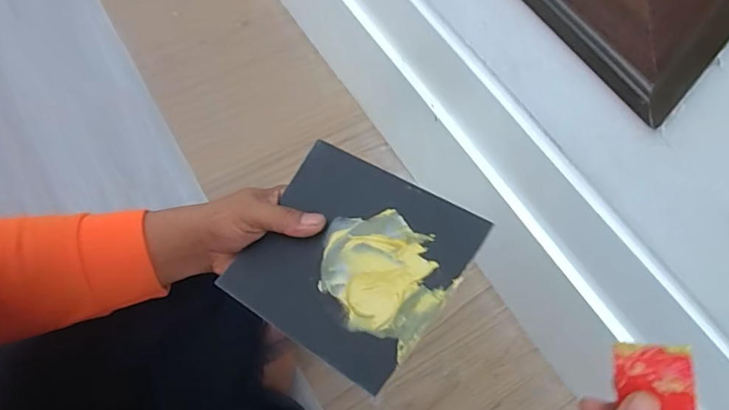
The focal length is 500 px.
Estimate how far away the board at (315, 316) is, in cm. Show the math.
Edge pixels: (406, 180), (294, 341)
True size ≈ 15.4 cm
Apparent size = sqrt((406 - 294)^2 + (341 - 180)^2) = 196 px
Distance from the camera = focal length * true size / apparent size = 500 * 15.4 / 196 = 39.3 cm
